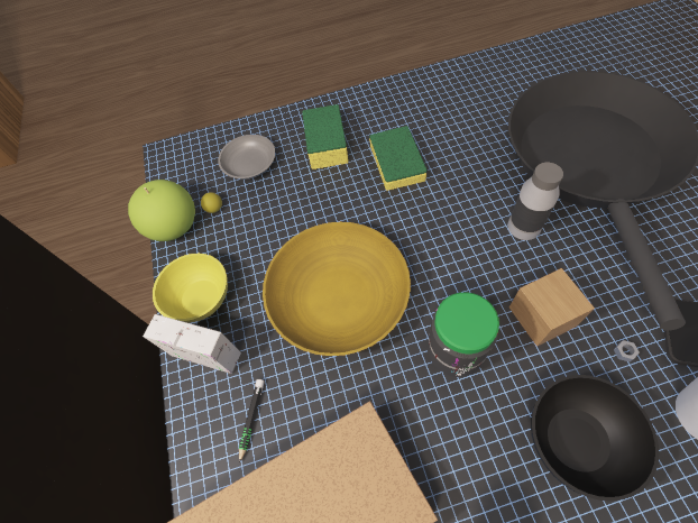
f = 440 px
- Is the bowl at x=595, y=438 less than 26 in from the camera? Answer in JSON.
- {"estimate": true}
- Is the box at x=321, y=487 less than 40 in from the camera? Answer in JSON.
- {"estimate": true}
- Is the block at x=550, y=306 less than 10 in from the camera? Answer in JSON.
- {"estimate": false}
